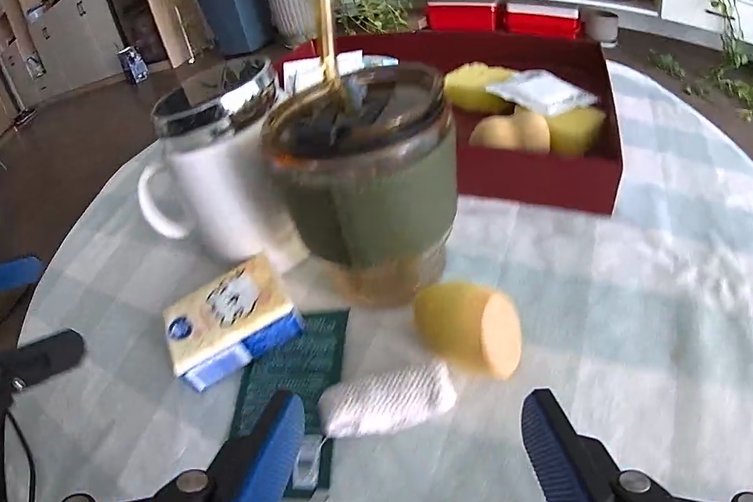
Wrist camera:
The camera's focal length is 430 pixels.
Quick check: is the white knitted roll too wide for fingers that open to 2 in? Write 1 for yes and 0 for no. 0
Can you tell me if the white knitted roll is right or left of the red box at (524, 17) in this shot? left
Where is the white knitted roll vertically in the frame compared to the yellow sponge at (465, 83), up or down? down
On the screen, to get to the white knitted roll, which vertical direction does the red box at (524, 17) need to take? down
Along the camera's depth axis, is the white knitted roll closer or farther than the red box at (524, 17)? closer
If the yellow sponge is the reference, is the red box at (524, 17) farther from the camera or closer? farther
